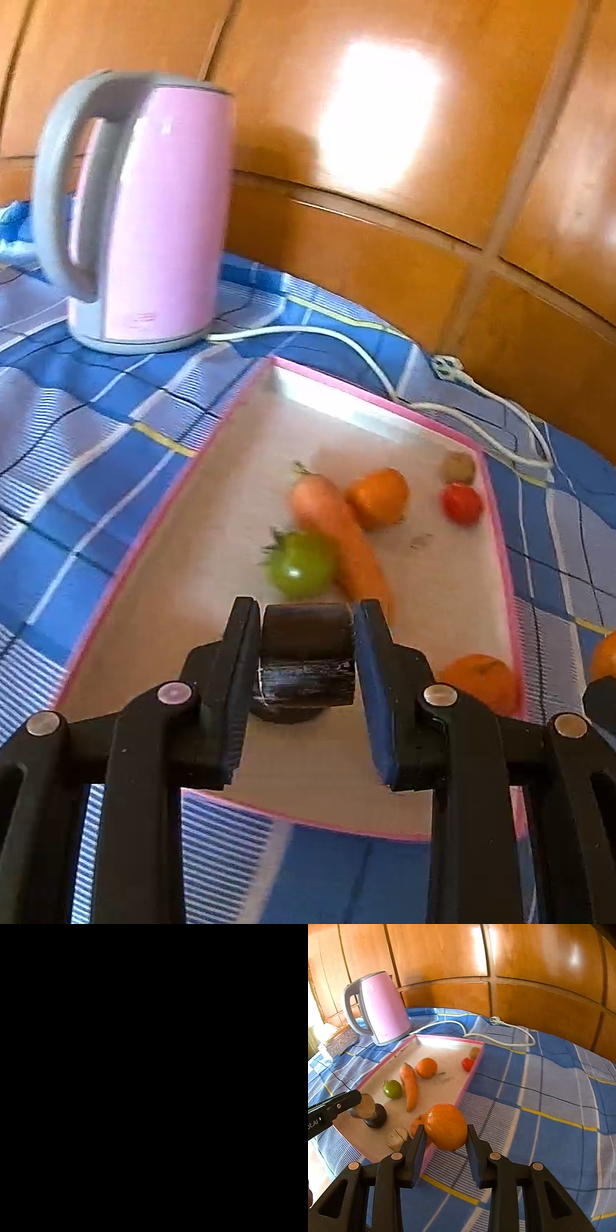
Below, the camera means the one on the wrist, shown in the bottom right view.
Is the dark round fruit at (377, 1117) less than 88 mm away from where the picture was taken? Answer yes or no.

No

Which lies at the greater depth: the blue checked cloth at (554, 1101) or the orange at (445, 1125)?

The blue checked cloth

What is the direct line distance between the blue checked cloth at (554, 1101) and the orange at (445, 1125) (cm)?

Approx. 21.7 cm

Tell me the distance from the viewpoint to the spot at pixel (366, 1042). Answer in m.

Approx. 0.478 m

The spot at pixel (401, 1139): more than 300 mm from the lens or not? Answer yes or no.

No

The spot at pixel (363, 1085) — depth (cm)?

Approx. 23.8 cm

